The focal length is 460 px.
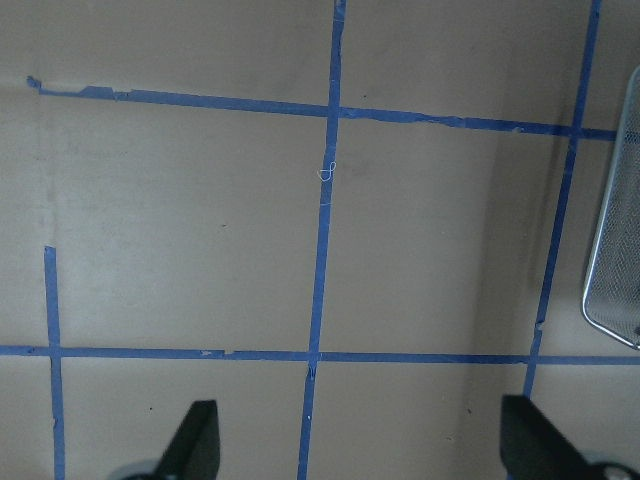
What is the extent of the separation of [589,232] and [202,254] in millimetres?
385

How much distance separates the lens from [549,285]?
0.476 metres

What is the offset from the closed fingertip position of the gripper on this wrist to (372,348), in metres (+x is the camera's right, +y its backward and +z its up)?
(0.036, -0.308, -0.053)

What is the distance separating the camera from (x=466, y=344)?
479 mm

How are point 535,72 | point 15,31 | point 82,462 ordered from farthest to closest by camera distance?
point 82,462 > point 535,72 > point 15,31

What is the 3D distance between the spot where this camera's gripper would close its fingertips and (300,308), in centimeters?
29.2

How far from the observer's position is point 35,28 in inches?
14.67

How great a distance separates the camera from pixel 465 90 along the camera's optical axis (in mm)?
424

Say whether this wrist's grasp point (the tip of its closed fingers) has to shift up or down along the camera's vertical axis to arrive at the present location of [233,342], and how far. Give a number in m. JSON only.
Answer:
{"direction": "down", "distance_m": 0.042}

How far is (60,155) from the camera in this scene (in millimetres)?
395

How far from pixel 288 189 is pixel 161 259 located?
0.133 metres

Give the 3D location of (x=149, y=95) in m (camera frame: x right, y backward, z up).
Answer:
(-0.150, -0.394, 0.121)

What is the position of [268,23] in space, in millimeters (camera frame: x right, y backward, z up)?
(-49, -392, 182)

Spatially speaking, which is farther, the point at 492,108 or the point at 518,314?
the point at 518,314

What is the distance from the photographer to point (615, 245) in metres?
0.457

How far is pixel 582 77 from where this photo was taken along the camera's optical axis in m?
0.434

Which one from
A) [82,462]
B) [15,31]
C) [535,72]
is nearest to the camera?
[15,31]

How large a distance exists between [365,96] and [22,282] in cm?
35.0

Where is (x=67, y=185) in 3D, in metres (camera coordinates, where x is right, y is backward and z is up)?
(-0.225, -0.401, 0.045)

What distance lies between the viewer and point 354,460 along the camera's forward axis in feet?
1.614

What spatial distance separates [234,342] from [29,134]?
25.6cm

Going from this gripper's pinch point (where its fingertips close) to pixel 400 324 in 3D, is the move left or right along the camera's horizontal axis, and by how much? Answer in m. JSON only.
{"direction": "right", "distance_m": 0.064}

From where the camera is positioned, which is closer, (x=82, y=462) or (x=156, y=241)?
(x=156, y=241)

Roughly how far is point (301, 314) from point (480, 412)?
0.227m

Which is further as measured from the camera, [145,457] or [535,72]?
[145,457]

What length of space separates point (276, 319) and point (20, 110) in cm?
28.6

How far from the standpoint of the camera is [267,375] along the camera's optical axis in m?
0.460
